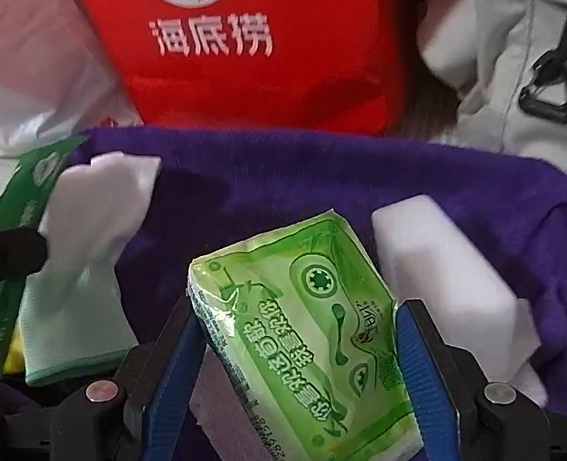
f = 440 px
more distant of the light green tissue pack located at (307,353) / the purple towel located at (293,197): The purple towel.
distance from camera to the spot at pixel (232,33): 251 millimeters.
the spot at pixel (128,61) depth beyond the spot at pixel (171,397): 230 millimeters.
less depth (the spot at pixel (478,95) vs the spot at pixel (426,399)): The spot at pixel (426,399).
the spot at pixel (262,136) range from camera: 270 millimeters.
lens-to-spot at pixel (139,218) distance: 244 millimeters.
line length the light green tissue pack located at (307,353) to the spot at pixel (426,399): 32 millimeters.
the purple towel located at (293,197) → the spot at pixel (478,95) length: 133 millimeters.
